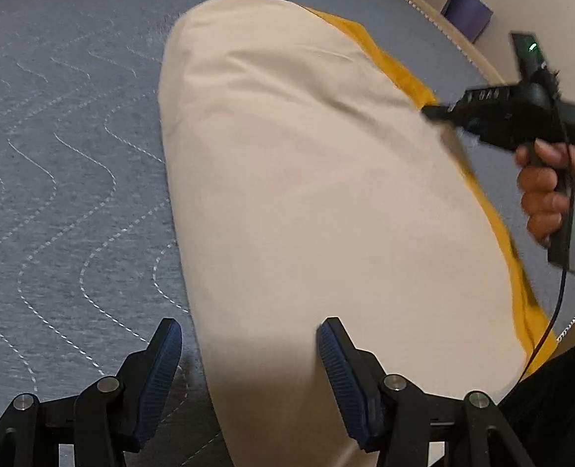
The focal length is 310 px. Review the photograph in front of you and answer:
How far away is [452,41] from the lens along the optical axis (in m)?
0.857

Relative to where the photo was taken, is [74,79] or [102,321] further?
[74,79]

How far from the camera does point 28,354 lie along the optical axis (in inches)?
5.62

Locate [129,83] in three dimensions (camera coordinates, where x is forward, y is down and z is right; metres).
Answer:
(0.264, -0.163, -0.163)

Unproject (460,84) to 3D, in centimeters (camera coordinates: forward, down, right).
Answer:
(67.0, -40.8, 49.3)

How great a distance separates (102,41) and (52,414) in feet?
1.399

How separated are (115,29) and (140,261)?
1.168 ft

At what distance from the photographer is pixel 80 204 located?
201 millimetres

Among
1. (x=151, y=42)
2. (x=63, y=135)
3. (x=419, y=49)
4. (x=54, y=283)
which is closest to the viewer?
(x=54, y=283)

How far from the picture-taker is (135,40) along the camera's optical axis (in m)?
0.305

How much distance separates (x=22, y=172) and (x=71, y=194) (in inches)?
2.62

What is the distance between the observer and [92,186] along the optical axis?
0.688 ft

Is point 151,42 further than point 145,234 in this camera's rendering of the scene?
Yes

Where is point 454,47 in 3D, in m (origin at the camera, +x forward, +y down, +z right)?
(0.860, -0.690, 0.652)

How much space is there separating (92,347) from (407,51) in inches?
32.49

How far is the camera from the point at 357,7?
0.677 metres

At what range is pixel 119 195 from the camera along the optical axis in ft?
0.701

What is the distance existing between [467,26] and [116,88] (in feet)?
4.801

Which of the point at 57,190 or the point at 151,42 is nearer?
the point at 57,190

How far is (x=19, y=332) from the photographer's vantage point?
0.146 metres

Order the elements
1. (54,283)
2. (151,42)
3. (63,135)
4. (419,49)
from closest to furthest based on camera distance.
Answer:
(54,283) → (63,135) → (151,42) → (419,49)

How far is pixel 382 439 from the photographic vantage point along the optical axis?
0.064 meters

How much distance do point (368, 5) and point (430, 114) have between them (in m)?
0.716
